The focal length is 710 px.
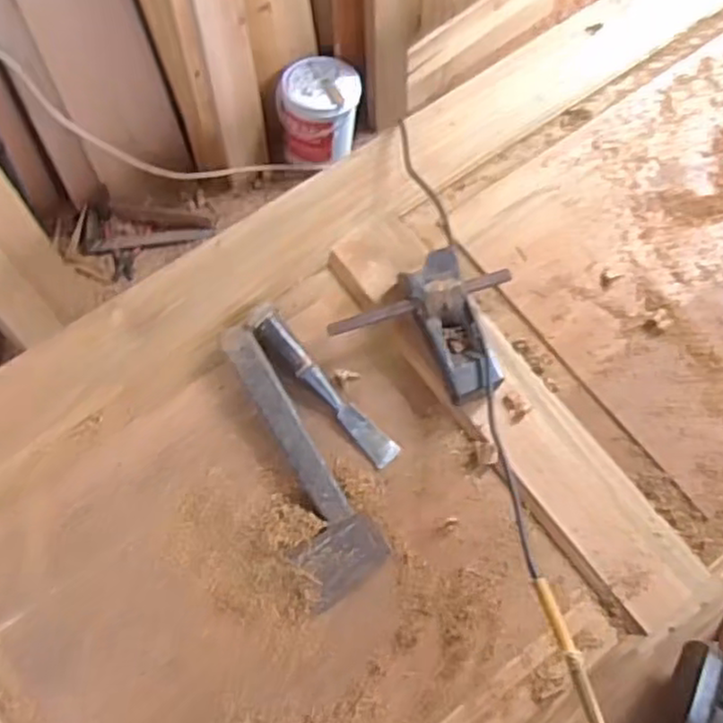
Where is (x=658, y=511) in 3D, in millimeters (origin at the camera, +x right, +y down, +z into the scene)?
(343, 175, 842)

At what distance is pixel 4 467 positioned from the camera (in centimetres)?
79.4

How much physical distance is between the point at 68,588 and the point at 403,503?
382 mm

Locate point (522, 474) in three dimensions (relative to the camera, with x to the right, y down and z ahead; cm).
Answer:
(18.7, 13.4, 84.4)

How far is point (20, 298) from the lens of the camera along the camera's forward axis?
141.5 cm

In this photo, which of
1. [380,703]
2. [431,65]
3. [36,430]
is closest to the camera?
[380,703]

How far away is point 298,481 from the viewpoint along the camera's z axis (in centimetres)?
81.1

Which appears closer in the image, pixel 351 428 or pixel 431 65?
pixel 351 428

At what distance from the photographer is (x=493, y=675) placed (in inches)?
29.82

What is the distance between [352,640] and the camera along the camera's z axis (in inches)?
30.17

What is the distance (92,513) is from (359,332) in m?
0.381

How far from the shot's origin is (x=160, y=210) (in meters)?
1.699

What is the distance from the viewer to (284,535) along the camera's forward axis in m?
0.779

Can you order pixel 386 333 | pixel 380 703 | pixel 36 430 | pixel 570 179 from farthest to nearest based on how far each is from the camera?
pixel 570 179
pixel 386 333
pixel 36 430
pixel 380 703

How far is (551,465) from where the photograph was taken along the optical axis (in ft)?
2.802

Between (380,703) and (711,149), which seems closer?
(380,703)

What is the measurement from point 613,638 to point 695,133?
69.8 cm

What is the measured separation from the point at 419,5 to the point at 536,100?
0.773m

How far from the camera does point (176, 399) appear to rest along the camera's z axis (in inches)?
33.41

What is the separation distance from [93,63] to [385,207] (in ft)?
3.086

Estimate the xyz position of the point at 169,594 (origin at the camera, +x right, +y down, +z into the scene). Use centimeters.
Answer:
(-21.2, 25.6, 76.2)

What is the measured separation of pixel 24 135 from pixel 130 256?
370 mm

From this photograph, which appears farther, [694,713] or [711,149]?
[711,149]
